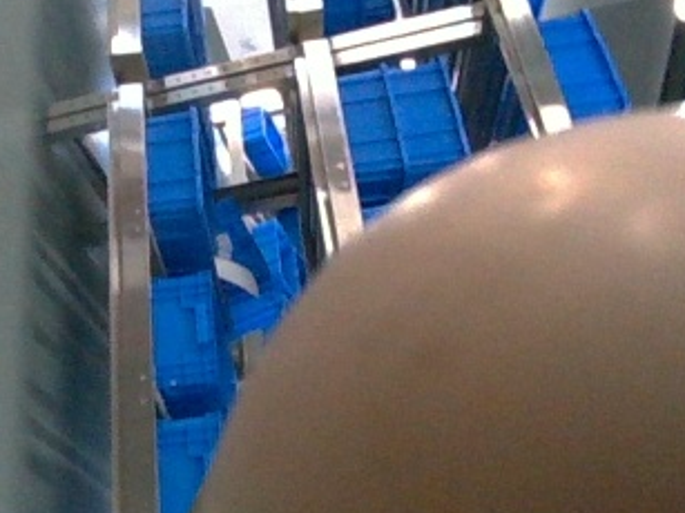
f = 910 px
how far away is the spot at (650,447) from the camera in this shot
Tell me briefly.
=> The depth is 2.6 in.
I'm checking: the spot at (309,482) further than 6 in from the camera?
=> No
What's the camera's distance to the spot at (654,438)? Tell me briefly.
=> Estimated at 2.6 in.
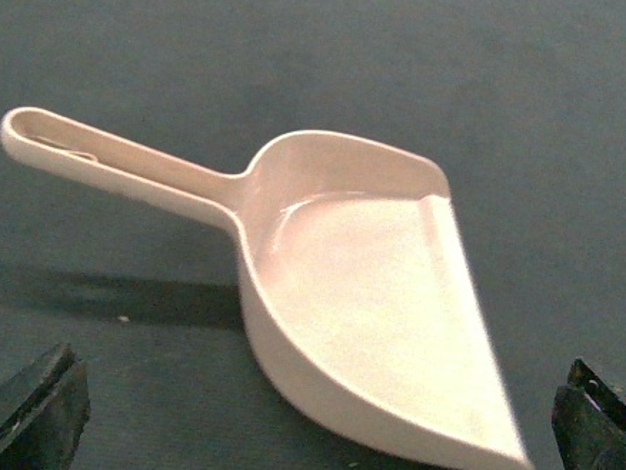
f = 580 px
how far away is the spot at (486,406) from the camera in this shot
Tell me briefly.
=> The depth is 12.6 in.
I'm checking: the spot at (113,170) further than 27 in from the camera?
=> No
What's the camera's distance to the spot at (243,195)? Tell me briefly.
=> Estimated at 13.1 in.
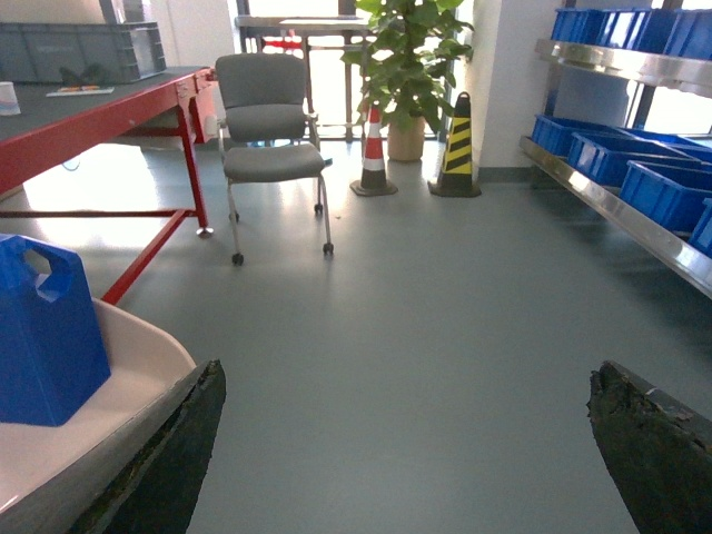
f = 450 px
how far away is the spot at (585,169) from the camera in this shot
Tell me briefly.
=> The depth is 92.9 in.
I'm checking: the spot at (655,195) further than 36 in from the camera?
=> Yes
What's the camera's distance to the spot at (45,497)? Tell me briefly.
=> Estimated at 2.5 in.
